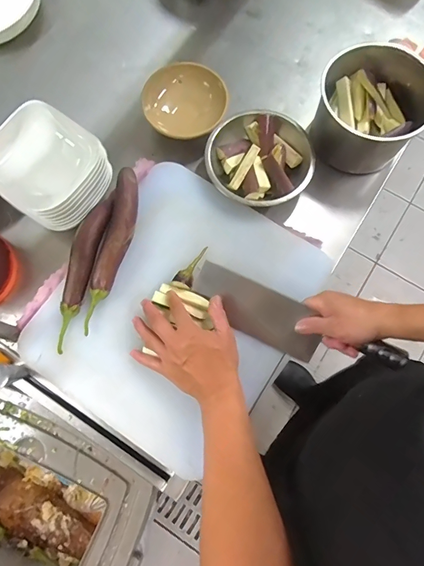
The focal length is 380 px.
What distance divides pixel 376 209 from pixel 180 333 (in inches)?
49.94

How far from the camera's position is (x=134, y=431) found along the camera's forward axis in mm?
543

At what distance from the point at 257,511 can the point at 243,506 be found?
1.5 centimetres

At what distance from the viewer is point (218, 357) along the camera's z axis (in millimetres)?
503

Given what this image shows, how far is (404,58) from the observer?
2.010 ft

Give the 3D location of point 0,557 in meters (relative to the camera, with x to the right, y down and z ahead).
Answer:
(-0.449, 0.582, 0.815)

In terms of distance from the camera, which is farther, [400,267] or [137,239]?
[400,267]

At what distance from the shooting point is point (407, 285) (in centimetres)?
144.8

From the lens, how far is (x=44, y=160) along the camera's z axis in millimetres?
570

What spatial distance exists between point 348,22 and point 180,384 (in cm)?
76.7

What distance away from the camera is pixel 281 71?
0.74 meters

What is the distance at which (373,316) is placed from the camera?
0.50 meters

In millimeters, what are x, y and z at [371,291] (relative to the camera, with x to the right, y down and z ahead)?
(603, 33, 1454)

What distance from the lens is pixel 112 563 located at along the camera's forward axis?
67.3cm

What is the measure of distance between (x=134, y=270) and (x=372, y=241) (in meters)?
1.16

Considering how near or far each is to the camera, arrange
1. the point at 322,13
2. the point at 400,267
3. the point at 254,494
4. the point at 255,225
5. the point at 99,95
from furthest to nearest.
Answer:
the point at 400,267
the point at 322,13
the point at 99,95
the point at 255,225
the point at 254,494

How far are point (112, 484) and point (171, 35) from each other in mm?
867

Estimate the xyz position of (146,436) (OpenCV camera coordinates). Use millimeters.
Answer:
(-92, 217, 542)

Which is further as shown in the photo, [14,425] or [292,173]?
[14,425]

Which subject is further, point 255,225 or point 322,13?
point 322,13

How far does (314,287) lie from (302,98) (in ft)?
1.21

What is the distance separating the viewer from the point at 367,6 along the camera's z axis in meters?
0.76

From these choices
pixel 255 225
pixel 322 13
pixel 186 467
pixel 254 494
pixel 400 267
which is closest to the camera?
pixel 254 494
